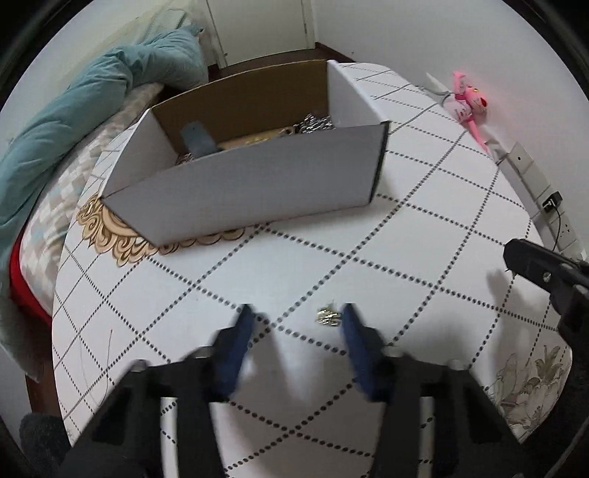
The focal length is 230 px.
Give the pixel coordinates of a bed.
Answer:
(48, 205)

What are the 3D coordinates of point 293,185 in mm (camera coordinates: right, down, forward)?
(-2, -38, 129)

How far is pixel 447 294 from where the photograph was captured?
0.124 m

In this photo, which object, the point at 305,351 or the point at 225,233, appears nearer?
the point at 305,351

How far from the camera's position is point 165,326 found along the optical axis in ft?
0.443

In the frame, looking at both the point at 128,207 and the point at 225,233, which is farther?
the point at 225,233

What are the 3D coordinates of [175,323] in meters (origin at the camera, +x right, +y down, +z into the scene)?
(-0.085, 0.051, 0.136)

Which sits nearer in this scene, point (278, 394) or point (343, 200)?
point (278, 394)

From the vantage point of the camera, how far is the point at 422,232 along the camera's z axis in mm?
145

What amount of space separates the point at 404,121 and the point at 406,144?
0.151 feet

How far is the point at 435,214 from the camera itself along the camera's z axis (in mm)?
150

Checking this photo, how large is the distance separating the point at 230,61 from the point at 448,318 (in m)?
2.407

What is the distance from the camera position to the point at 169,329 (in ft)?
0.440

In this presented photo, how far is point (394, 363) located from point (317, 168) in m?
0.103

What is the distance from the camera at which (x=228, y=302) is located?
13.9 cm

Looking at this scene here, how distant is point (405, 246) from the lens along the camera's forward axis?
0.142 metres

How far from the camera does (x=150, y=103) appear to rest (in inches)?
20.53

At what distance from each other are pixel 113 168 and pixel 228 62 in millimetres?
2271
